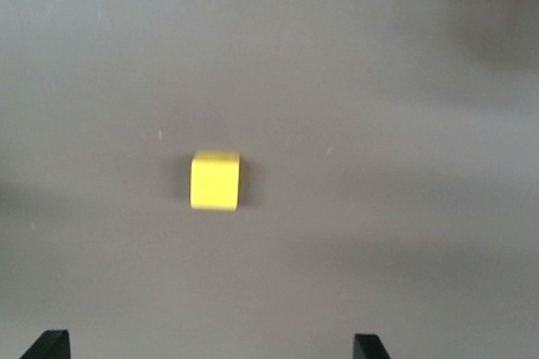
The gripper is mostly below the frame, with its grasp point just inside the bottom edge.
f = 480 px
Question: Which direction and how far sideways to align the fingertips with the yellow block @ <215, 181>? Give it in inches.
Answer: left: 0.8 in

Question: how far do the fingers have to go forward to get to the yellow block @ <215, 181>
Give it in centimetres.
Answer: 34.5 cm

